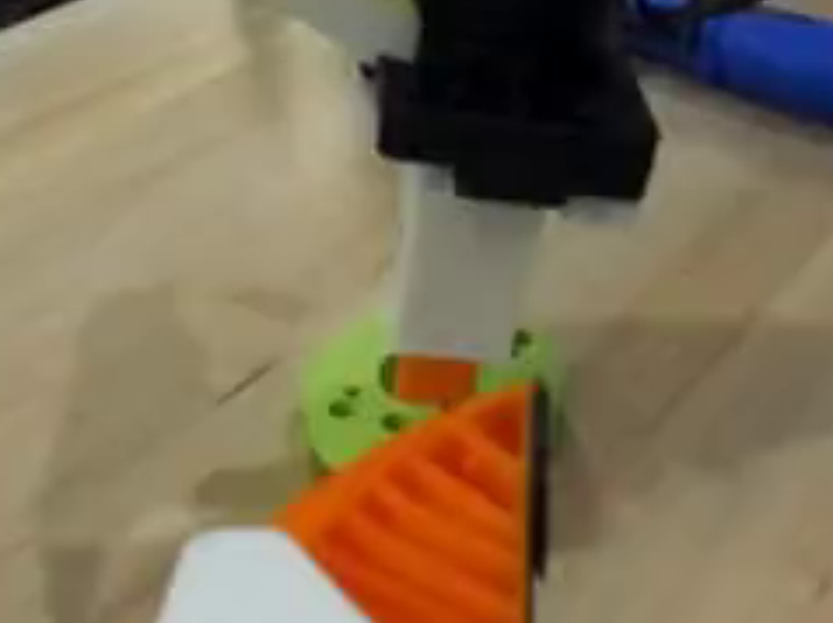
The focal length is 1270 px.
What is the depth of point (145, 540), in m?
0.391
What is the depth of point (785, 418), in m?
0.450
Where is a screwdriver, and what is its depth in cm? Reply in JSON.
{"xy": [813, 68], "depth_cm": 60.7}
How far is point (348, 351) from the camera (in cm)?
43.7
